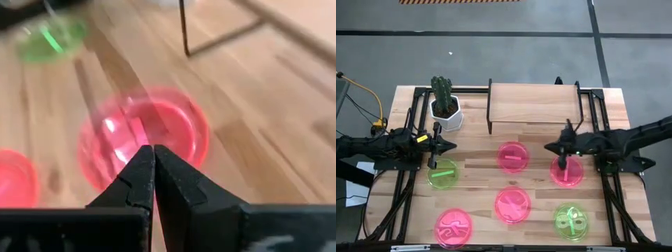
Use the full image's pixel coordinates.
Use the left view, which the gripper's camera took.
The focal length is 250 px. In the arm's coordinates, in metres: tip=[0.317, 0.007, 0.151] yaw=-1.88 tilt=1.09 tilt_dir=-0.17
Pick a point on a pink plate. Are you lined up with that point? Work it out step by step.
Pink plate: at (144, 139)
Where the gripper would land if lowered vertically: (189, 248)
Offset right in the image ≈ -0.037 m
Offset up in the image ≈ 0.123 m
Image right, in the arm's axes = (cos(yaw), sin(yaw)) = (cos(-1.88), sin(-1.88)) = (-0.304, -0.953)
Image up, in the arm's axes = (-sin(yaw), cos(yaw)) = (0.953, -0.304)
Move = offset right * image right + offset up * image up = -0.037 * (-0.304, -0.953) + 0.123 * (0.953, -0.304) = (0.128, -0.002) m
Target = tip + move = (0.317, 0.007) + (0.128, -0.002) = (0.445, 0.005) m
Length of the move = sqrt(0.128^2 + (-0.002)^2) = 0.128 m
Lined up (within 0.02 m)? 0.128 >= 0.02, so no
